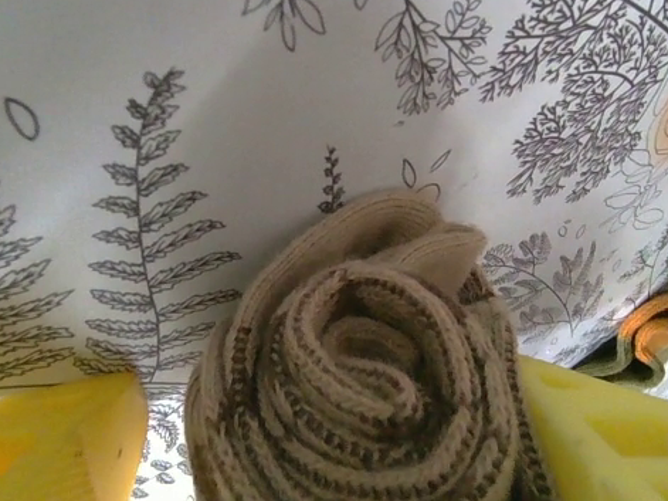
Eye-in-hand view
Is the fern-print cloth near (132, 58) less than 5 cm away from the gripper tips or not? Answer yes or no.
no
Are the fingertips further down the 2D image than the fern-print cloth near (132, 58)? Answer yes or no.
yes
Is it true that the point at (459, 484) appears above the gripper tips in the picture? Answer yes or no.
no
